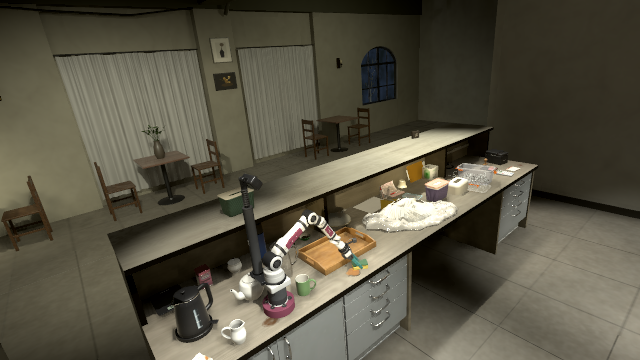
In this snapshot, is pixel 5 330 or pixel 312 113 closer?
pixel 5 330

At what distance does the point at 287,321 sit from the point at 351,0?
7938 millimetres

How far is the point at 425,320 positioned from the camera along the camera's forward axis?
2.58 m

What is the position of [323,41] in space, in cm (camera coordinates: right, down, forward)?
(8.1, -320.3, 757.1)

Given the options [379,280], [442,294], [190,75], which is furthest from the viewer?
[190,75]

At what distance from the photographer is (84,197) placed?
207.15 inches

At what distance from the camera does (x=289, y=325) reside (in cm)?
163.1

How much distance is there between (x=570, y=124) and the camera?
13.158 ft

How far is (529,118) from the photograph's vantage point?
170.75 inches

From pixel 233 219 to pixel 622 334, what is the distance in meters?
2.81

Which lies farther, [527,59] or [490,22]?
[490,22]

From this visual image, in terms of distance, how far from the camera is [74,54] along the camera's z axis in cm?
484.5

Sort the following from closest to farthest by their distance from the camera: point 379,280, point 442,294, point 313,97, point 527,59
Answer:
1. point 379,280
2. point 442,294
3. point 527,59
4. point 313,97

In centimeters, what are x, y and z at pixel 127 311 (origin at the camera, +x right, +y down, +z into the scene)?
(-174.8, 119.4, 297.4)

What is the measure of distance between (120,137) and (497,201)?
18.392 feet

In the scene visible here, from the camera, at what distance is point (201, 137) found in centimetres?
627.8

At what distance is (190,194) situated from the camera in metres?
5.74

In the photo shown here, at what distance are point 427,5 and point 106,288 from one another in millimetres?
9967

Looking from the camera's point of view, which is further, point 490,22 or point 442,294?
point 490,22

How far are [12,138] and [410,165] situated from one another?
538.6cm

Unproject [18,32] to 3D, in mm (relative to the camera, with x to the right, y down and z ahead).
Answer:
(-4049, -1981, 4397)

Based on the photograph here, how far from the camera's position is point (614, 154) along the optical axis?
148.32 inches

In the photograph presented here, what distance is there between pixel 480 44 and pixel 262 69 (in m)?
5.74
